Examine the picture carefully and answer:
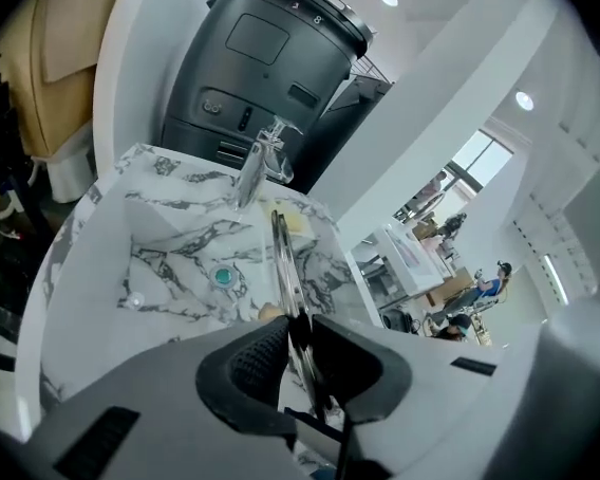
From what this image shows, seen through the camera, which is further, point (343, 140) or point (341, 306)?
point (343, 140)

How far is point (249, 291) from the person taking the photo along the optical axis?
1.118ft

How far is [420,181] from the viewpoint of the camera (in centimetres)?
46.1

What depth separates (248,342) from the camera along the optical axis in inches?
2.64

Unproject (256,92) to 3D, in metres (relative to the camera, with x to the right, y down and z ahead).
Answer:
(-0.140, -0.479, 0.395)

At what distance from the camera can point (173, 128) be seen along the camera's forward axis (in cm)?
40.3

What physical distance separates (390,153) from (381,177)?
76mm

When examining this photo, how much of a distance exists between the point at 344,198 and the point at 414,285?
408mm

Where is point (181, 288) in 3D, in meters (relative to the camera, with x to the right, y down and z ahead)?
(-0.231, 0.094, 0.260)

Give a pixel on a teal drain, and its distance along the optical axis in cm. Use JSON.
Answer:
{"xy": [224, 276], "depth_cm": 32.9}

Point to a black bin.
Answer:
(266, 67)

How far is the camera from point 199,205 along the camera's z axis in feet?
0.804

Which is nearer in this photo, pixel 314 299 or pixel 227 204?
pixel 227 204

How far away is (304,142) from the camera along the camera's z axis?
2.012ft

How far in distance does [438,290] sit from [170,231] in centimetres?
393.3

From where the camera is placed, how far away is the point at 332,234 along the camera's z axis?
0.362 meters

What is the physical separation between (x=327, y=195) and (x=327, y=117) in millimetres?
619

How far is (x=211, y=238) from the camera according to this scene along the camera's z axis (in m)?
0.289

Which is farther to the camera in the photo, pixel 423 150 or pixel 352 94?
pixel 352 94
